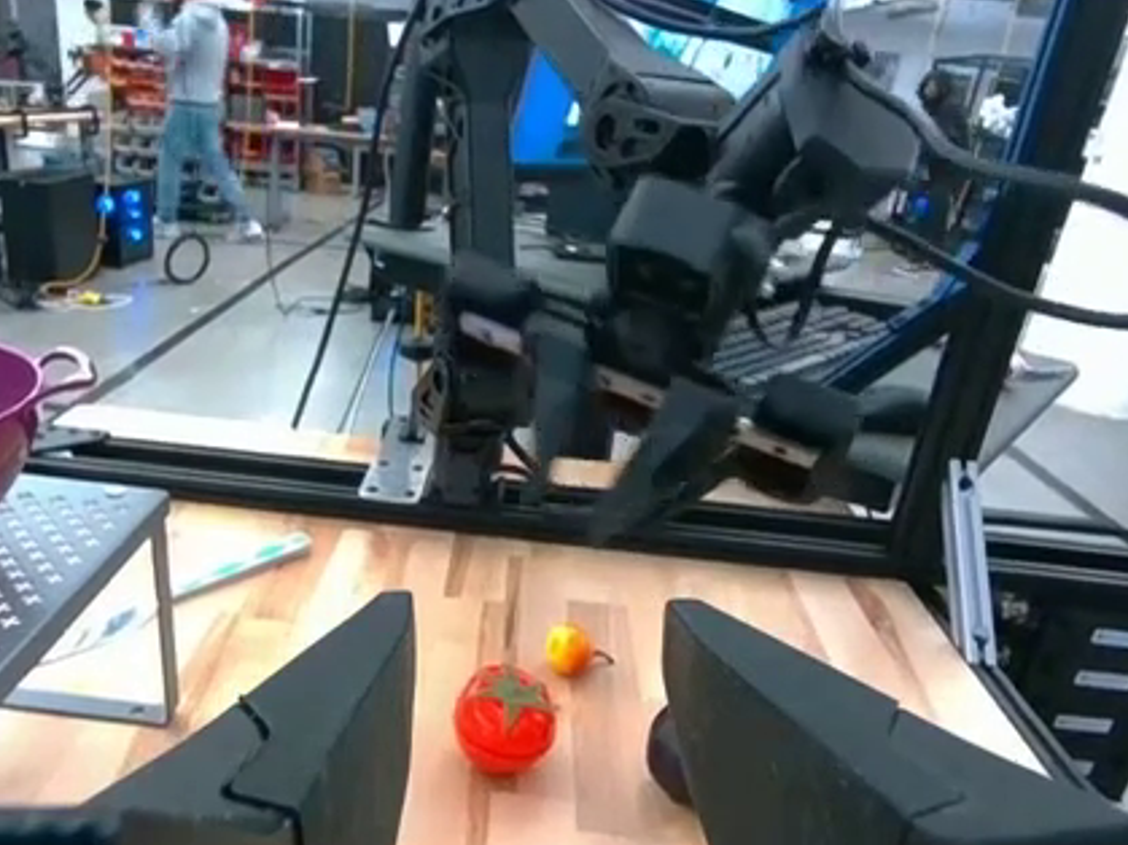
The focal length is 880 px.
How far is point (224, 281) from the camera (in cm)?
435.8
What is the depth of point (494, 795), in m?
0.444
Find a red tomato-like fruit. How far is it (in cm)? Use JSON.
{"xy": [507, 719], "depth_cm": 43.8}
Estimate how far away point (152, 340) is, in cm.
349.5
